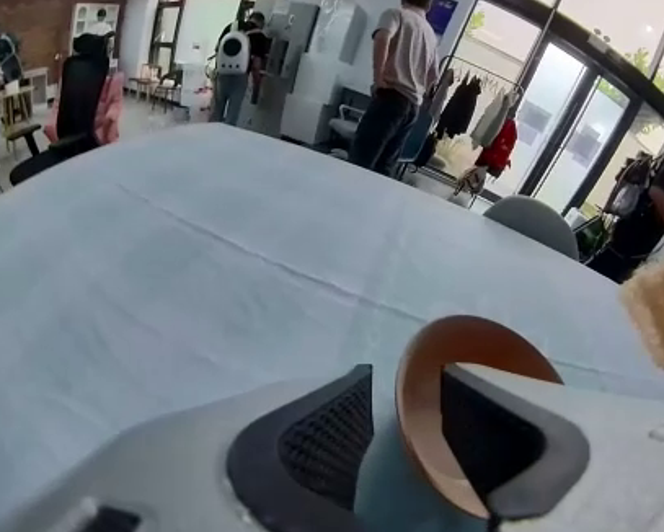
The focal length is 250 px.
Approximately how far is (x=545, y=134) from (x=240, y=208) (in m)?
3.654

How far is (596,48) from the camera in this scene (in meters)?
1.127

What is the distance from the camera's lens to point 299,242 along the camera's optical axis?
257 mm

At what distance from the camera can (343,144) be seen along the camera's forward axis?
2764mm

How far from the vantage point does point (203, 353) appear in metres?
0.160

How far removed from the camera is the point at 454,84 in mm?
2096

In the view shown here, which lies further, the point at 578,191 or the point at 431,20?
the point at 578,191

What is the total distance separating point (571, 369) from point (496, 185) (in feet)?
11.227

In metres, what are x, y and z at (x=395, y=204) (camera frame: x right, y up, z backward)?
(0.097, 0.096, -0.368)

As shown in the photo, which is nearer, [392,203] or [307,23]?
[392,203]

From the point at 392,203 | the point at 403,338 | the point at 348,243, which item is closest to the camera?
the point at 403,338

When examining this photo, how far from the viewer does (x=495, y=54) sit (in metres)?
1.840

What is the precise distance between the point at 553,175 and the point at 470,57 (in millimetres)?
1934

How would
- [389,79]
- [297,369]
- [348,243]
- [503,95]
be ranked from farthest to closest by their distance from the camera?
[503,95] → [389,79] → [348,243] → [297,369]

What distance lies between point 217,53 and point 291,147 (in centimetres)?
255.4

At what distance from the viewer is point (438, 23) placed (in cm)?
180.1

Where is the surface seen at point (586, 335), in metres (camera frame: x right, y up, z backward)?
(0.329, -0.107, -0.212)

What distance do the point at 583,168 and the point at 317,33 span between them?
3826mm

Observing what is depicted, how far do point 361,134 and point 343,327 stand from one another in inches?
56.48

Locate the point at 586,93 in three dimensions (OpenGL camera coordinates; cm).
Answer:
(299.5, 216.9, -152.2)

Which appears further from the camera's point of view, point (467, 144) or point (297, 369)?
point (467, 144)

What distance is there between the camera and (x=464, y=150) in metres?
2.620

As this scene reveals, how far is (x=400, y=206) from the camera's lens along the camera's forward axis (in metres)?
0.367
